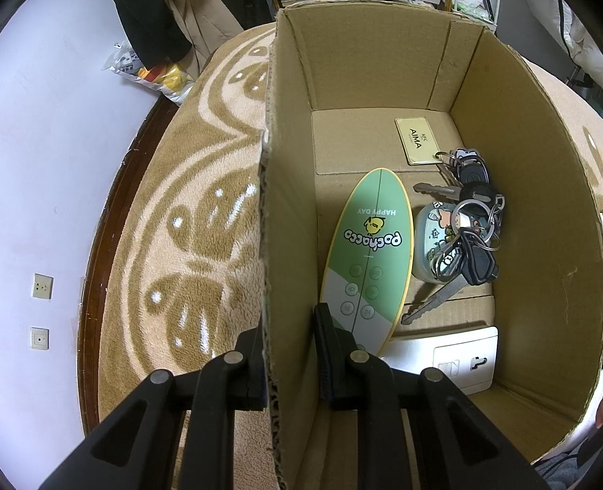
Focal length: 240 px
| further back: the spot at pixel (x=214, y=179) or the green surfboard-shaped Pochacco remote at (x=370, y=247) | The spot at pixel (x=214, y=179) |
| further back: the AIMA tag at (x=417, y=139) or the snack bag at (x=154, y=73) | The snack bag |
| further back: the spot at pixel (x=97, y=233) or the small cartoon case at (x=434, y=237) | The spot at pixel (x=97, y=233) |
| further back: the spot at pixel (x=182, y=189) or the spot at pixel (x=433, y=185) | The spot at pixel (x=182, y=189) |
